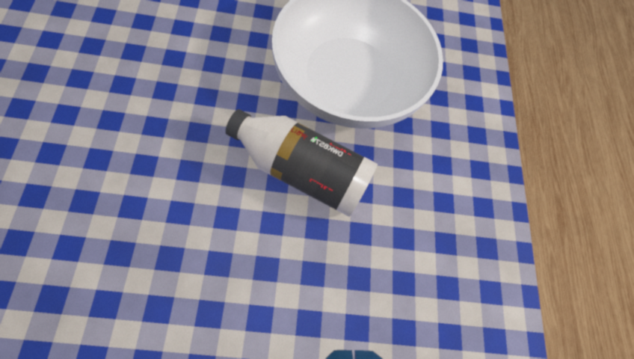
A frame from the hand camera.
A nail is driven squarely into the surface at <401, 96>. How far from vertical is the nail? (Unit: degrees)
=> 32 deg
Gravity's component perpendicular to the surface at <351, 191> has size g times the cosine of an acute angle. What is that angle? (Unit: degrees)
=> 37 deg
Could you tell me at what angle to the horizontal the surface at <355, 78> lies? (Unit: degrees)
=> 0 deg
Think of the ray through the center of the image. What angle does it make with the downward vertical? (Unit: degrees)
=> 24 deg
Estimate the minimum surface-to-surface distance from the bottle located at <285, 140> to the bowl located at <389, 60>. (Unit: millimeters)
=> 19 millimetres
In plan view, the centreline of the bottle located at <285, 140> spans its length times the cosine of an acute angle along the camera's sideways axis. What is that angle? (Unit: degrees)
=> 27 deg
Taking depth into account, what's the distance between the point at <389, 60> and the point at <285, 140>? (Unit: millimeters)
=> 206 millimetres
